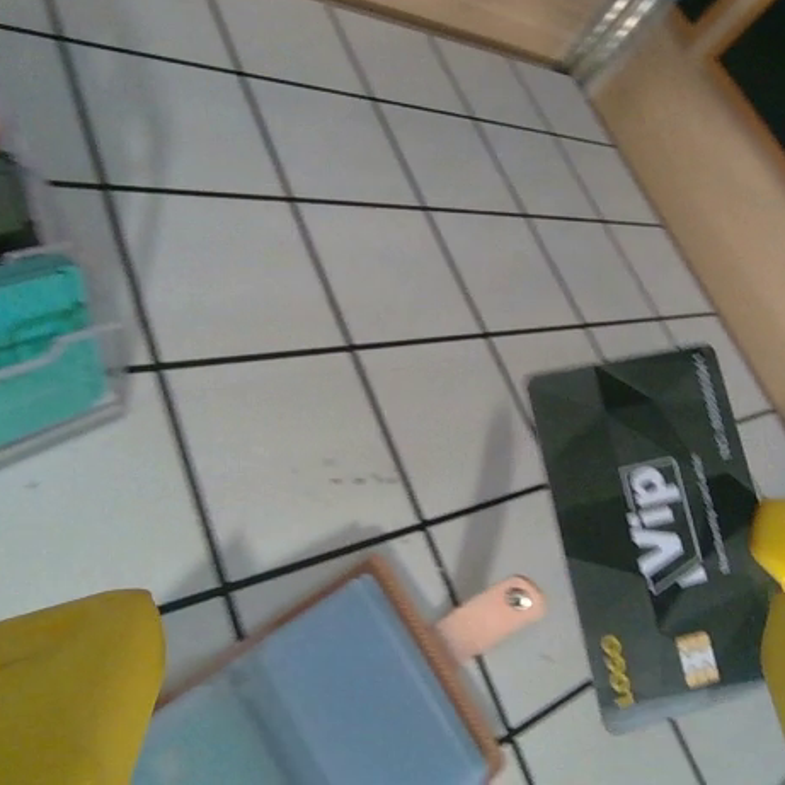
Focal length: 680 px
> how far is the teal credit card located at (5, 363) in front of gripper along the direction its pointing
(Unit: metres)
About 0.136 m
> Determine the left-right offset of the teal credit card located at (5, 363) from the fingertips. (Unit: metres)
Left by 0.153 m
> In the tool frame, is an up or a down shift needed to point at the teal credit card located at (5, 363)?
Down
